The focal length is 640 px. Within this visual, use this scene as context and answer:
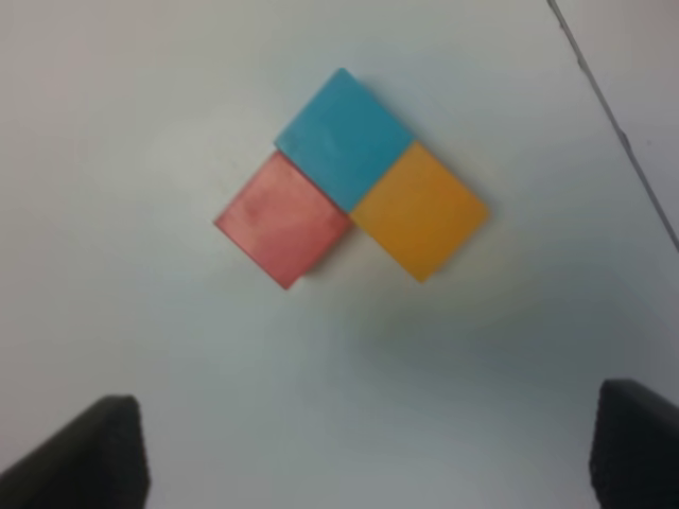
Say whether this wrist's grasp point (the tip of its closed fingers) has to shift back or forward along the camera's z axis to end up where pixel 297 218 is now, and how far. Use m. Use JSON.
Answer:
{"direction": "forward", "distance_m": 0.132}

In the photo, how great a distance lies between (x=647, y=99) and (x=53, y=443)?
0.27 meters

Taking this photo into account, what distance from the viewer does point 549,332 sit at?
293 mm

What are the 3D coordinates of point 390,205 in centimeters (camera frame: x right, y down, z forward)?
(2.1, -2.1, 25.2)

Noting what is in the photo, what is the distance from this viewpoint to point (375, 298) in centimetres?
29.5

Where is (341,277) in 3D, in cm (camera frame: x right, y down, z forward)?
(0.2, 0.9, 29.5)

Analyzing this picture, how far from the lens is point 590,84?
0.924 ft

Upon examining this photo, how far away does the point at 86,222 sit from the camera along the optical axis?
0.974 feet

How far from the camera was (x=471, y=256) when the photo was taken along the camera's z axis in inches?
11.45

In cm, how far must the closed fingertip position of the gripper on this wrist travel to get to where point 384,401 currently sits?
18.4

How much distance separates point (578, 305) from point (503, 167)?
2.82 inches

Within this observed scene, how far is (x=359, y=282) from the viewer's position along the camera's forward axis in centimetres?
29.5

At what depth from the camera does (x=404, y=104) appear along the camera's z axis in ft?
0.94

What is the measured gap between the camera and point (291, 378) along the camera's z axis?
301mm

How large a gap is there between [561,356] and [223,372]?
156mm

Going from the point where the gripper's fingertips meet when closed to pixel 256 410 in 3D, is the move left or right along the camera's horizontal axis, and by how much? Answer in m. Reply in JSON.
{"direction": "left", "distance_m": 0.043}

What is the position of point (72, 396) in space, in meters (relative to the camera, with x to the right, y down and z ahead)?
(-0.125, 0.065, 0.305)

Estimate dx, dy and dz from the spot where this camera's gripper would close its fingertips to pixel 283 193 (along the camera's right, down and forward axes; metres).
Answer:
(-0.026, -0.056, 0.131)

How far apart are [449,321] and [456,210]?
6.3cm

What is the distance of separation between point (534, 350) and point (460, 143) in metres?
0.10

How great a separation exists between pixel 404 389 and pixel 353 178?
107mm

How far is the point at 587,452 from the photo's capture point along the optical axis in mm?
296
